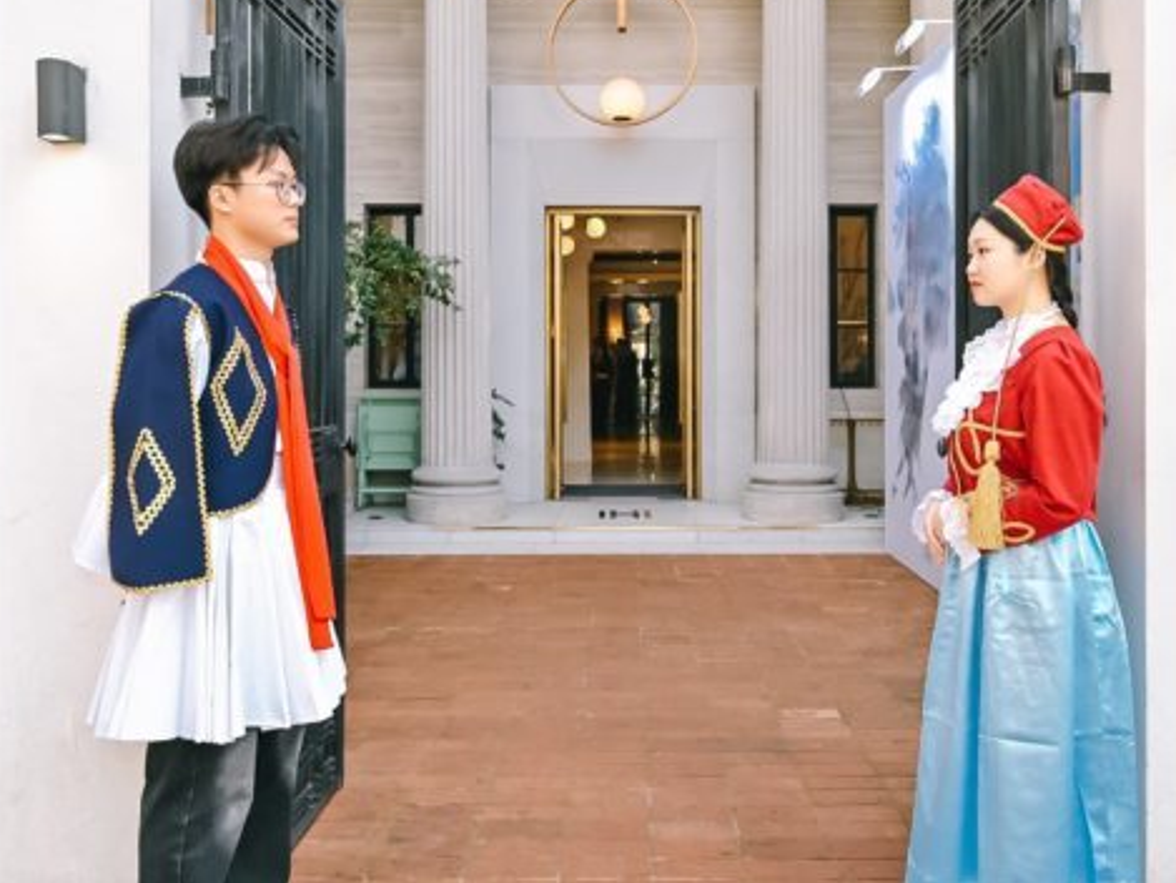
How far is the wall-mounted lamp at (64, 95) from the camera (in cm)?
306.1
